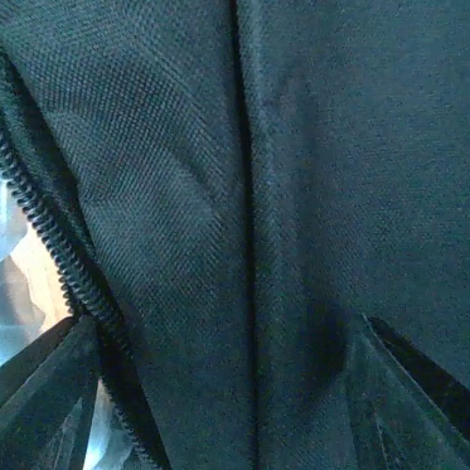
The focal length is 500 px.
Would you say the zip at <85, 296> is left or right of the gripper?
Left
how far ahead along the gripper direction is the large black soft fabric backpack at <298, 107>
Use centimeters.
1.5 cm
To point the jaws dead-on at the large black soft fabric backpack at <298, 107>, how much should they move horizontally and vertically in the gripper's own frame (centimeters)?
1.4 cm right, 4.2 cm up
